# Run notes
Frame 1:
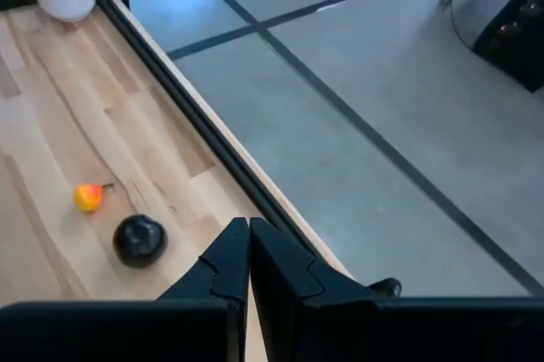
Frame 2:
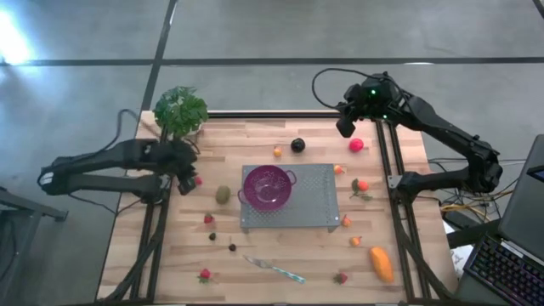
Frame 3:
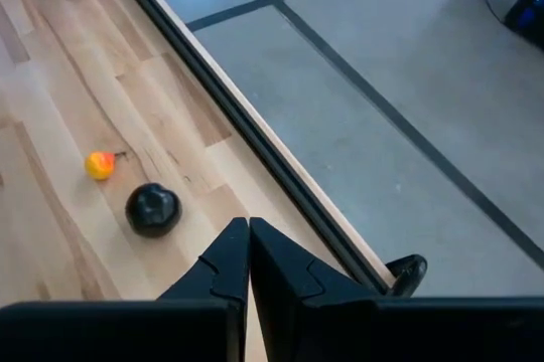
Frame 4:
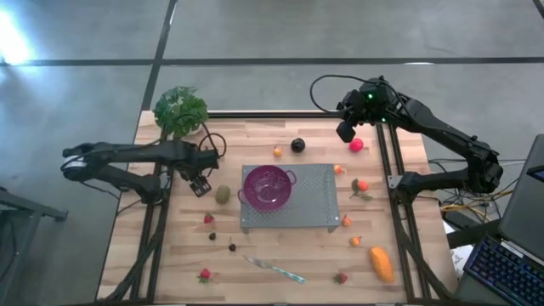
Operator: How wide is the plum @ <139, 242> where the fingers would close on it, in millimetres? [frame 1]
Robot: Around 54 millimetres.
